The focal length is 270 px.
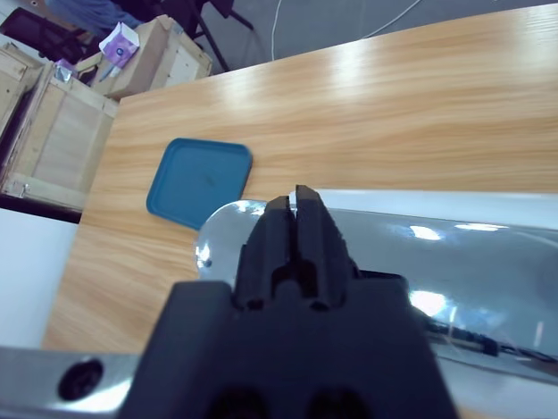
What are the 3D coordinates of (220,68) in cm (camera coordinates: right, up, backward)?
(-36.4, 87.5, -169.1)

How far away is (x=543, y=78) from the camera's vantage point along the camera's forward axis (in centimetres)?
28.4

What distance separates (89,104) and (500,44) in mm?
1201

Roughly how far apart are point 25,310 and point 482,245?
0.928 m

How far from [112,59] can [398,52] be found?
1268 millimetres

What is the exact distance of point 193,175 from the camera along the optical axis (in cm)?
52.7

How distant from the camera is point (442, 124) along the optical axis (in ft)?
1.073

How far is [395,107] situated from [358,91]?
0.216 feet

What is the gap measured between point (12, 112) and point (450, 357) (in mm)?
1188

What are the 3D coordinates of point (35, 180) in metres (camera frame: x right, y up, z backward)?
(-0.777, 0.094, -0.859)

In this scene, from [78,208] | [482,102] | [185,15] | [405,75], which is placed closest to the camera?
[482,102]

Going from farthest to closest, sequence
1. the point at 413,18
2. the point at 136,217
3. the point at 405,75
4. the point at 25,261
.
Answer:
the point at 413,18 > the point at 25,261 > the point at 136,217 > the point at 405,75

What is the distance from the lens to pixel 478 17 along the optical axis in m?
0.342

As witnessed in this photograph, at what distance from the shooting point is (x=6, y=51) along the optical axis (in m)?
0.782

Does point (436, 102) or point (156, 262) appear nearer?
point (436, 102)

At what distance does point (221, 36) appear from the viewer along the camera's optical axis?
2.026 meters

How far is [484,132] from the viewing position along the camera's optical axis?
0.986 ft

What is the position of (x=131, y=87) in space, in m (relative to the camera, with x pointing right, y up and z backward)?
(-0.600, 0.498, -1.116)

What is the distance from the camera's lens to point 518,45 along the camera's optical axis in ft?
1.007

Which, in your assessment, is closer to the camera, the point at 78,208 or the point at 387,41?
the point at 387,41

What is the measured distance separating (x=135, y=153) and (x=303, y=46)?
1325 mm

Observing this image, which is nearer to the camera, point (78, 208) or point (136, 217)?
point (136, 217)

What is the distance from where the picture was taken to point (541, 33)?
296 mm
